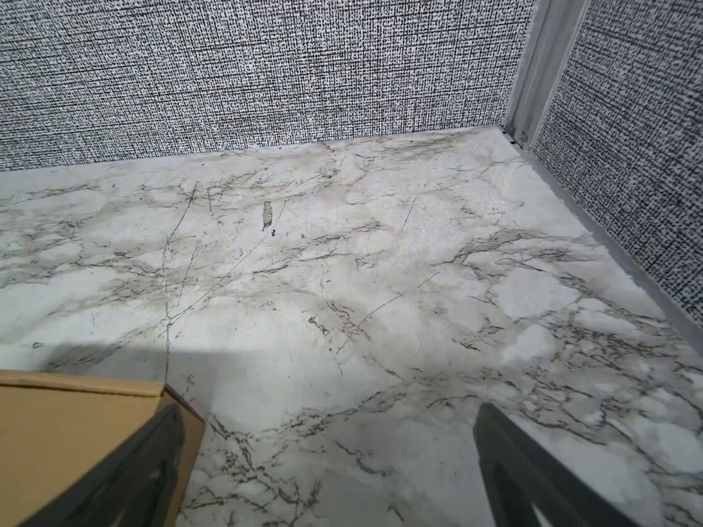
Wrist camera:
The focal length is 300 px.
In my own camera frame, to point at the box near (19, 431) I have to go down.
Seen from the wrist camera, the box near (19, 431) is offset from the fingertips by 13.9 cm left.
